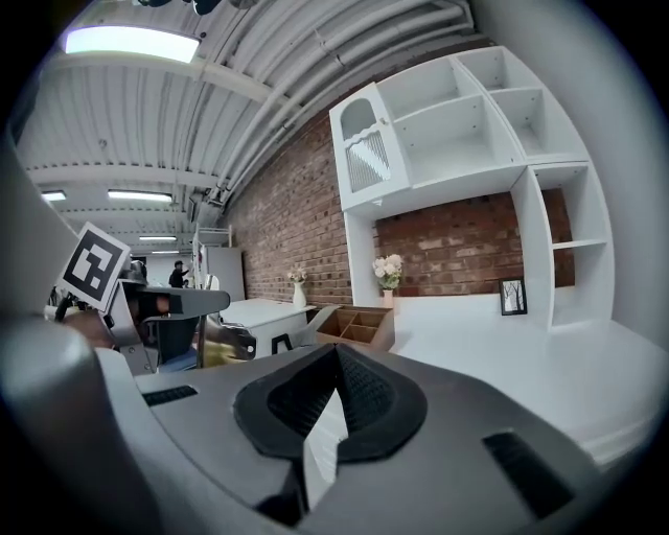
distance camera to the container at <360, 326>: 0.423 meters
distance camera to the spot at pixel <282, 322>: 1.005 meters
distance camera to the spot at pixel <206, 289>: 0.154 meters
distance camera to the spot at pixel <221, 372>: 0.060 meters
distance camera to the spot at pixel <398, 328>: 0.592 meters
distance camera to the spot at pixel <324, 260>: 1.195 meters
